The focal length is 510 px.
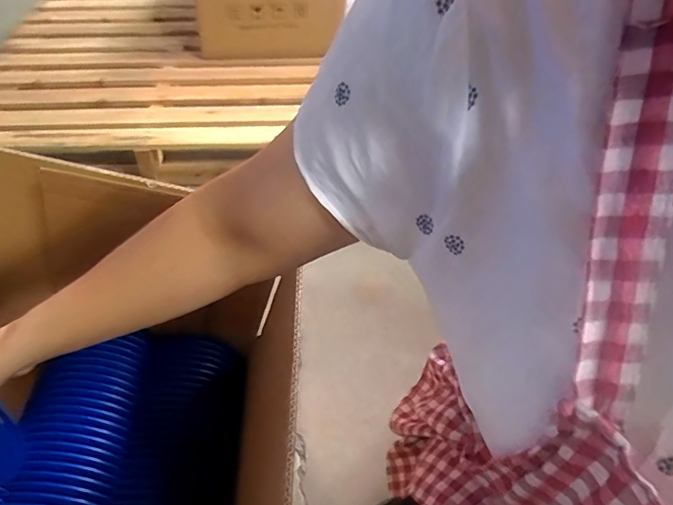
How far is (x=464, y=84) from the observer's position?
0.22 meters

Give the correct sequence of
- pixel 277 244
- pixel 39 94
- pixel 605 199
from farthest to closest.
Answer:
pixel 39 94
pixel 277 244
pixel 605 199

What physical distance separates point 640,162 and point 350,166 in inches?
5.18

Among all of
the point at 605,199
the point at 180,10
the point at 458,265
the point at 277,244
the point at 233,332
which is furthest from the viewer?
the point at 180,10

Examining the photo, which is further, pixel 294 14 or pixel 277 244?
pixel 294 14

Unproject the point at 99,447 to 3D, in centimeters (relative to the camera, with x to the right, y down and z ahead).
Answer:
(-28.0, 23.0, 56.5)

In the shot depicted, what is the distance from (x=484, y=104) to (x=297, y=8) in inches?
52.28

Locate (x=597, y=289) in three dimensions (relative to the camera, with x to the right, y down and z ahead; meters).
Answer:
(0.098, 0.015, 0.208)

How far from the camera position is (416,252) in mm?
299

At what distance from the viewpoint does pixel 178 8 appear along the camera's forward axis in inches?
64.91

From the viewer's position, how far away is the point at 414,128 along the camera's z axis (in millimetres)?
253

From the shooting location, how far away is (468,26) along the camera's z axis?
0.690 ft

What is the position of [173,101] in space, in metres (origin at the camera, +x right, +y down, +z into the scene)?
(-0.418, -0.381, 1.298)

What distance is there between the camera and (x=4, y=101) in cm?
128.4

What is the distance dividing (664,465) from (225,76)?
4.541 ft

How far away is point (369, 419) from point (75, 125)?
0.97 m

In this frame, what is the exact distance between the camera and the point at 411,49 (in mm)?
233

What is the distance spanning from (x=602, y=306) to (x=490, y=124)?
8.5 centimetres

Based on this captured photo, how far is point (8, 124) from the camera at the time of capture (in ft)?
3.91

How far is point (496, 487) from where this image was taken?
11.40 inches

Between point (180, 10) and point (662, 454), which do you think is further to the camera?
point (180, 10)

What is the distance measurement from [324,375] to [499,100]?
2.261ft

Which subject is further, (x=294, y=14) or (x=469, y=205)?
(x=294, y=14)
